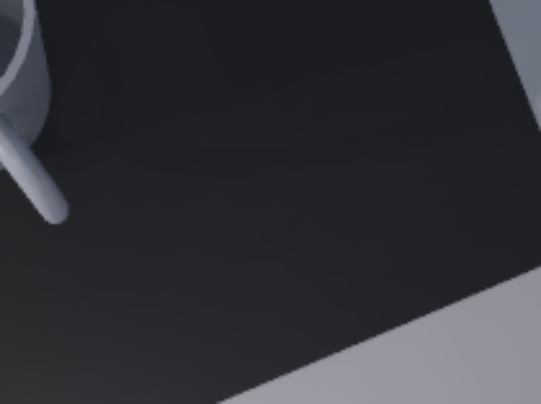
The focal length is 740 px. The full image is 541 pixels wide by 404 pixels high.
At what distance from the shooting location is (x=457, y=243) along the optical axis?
0.351m

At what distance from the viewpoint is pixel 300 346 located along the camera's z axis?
1.083ft

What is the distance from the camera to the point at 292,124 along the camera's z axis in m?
0.338

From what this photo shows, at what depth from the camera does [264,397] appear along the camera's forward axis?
1.068 feet

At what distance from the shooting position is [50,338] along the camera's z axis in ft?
0.996

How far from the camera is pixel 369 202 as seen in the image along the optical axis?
34.3 cm

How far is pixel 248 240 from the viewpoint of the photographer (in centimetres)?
32.9
